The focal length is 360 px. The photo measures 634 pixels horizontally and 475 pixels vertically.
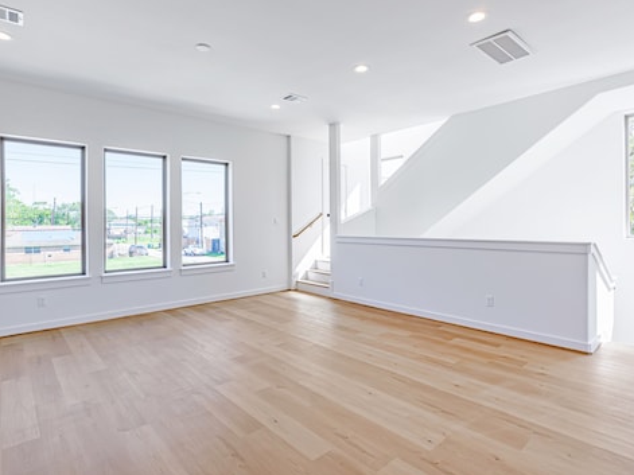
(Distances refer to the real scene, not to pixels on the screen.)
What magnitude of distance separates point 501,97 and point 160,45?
4127 millimetres

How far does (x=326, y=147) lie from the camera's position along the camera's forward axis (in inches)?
291

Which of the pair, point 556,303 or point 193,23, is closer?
point 193,23

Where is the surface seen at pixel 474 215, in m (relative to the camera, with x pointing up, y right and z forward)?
(0.41, 2.93, 6.58)

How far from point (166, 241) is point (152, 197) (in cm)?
70

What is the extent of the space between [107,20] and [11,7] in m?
0.63

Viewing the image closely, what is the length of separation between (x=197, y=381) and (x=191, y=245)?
3.15 meters

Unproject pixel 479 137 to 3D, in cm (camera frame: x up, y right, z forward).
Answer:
(149, 243, 521)

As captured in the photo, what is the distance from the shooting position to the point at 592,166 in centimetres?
542

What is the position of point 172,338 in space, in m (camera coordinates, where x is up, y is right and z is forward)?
(-1.14, -1.64, 4.18)

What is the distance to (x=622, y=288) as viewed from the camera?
5338mm

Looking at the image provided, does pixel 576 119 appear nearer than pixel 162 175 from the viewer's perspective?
Yes

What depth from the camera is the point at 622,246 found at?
5.28 metres

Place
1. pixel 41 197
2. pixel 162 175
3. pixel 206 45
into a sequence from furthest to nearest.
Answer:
pixel 162 175 → pixel 41 197 → pixel 206 45

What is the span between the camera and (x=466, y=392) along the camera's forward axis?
278cm

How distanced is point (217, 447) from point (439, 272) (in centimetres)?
351

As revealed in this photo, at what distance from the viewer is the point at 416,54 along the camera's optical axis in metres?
3.41

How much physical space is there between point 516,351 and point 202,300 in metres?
4.46

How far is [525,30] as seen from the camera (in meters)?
2.93

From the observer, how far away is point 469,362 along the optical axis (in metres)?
3.37

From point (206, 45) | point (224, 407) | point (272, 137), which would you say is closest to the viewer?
point (224, 407)

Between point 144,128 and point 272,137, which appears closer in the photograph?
point 144,128

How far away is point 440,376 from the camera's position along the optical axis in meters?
3.08
